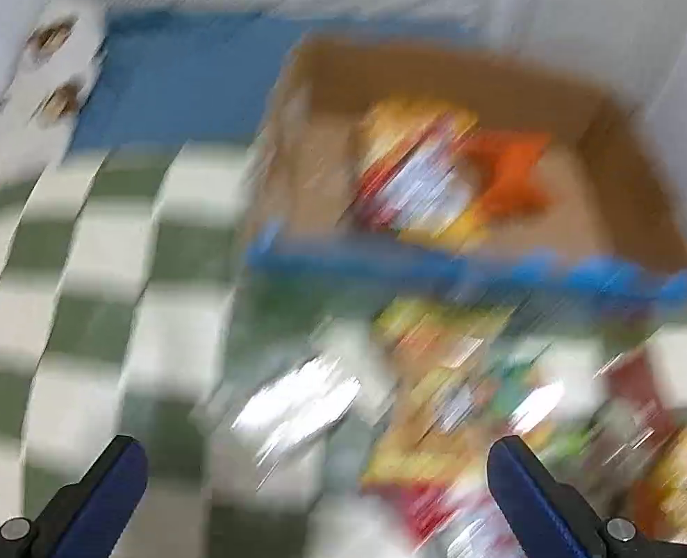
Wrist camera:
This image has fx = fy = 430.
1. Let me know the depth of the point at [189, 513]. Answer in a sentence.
Measured from the camera, the point at [189, 513] is 0.241 meters away.
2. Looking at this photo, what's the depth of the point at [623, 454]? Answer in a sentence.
From where the picture was taken, the point at [623, 454] is about 0.268 meters away.
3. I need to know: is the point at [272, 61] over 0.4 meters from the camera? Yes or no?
Yes
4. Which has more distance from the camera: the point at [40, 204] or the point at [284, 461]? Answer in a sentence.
Comparing the point at [40, 204] and the point at [284, 461], the more distant object is the point at [40, 204].
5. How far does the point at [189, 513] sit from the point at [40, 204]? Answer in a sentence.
Measured in 3D, the distance from the point at [40, 204] to the point at [189, 513] is 0.313 meters.
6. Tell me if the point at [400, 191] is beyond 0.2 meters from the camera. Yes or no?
Yes
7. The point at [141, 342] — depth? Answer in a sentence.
Measured from the camera, the point at [141, 342] is 0.290 meters away.
